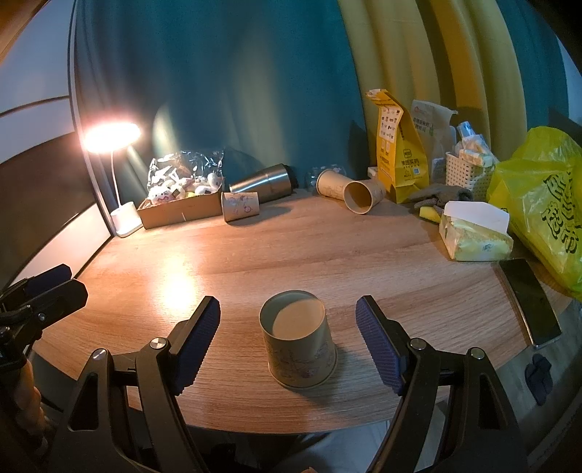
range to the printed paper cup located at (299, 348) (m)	0.154
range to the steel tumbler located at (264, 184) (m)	0.554
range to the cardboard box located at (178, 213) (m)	0.549
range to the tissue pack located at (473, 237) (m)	0.252
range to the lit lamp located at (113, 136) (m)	0.447
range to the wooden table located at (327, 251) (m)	0.369
